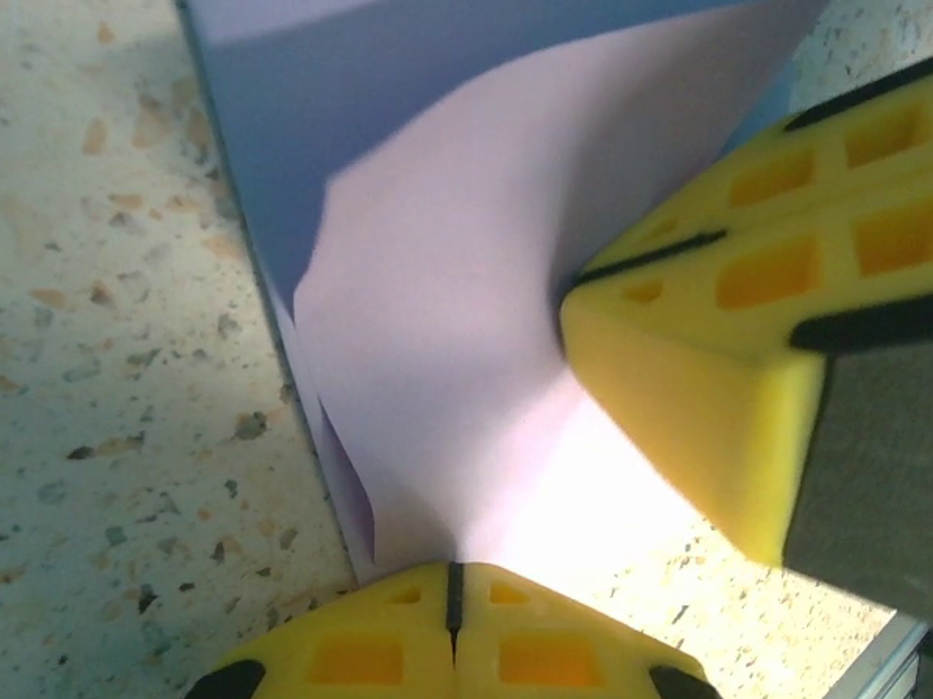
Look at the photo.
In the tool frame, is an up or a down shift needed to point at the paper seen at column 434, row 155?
up

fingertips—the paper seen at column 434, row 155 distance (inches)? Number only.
2.5

